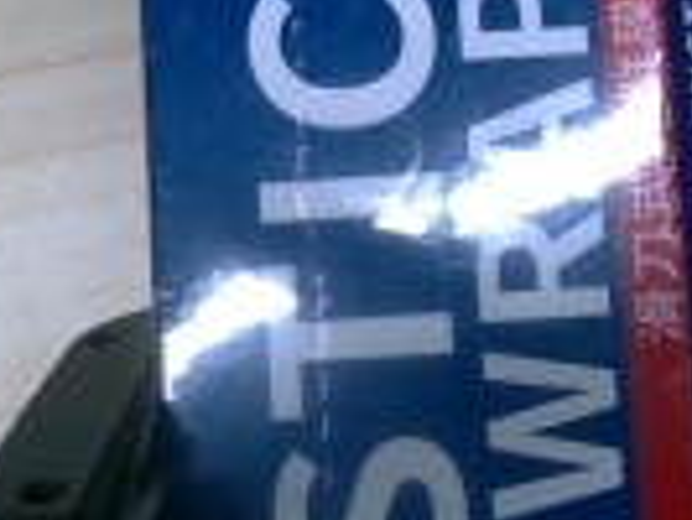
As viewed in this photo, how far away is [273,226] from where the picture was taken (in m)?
0.09

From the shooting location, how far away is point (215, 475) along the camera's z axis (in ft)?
0.28

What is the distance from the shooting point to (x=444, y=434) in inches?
3.35

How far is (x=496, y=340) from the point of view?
0.282 feet

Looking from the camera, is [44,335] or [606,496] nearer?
[606,496]

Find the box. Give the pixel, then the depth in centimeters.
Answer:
(465, 340), 8.6 centimeters

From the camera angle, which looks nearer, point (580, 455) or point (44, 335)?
point (580, 455)

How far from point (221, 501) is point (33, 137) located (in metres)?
0.07

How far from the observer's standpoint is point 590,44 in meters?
0.09

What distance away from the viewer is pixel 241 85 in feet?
0.29

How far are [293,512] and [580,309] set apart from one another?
0.088 feet

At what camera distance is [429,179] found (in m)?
0.09

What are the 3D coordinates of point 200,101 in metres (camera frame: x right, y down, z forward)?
(-0.011, -0.012, 0.090)

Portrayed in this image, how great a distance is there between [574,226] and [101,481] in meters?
0.04

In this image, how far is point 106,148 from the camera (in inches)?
5.41

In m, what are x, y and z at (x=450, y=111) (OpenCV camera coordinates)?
(0.008, -0.011, 0.089)
